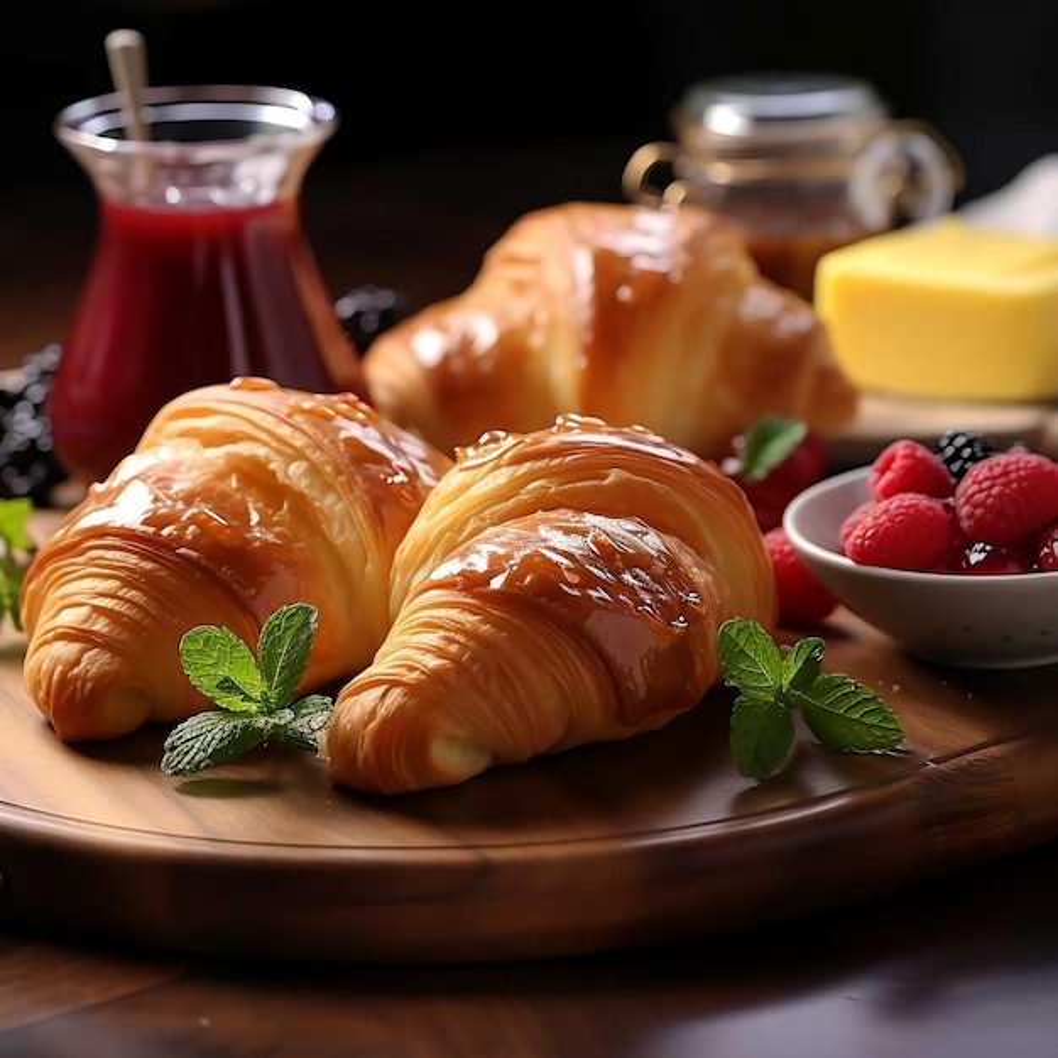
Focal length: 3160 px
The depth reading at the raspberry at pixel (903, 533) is 69.1 cm.
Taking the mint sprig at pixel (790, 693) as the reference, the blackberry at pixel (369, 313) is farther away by 25.9 cm.
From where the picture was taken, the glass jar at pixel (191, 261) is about 79.6 cm away.
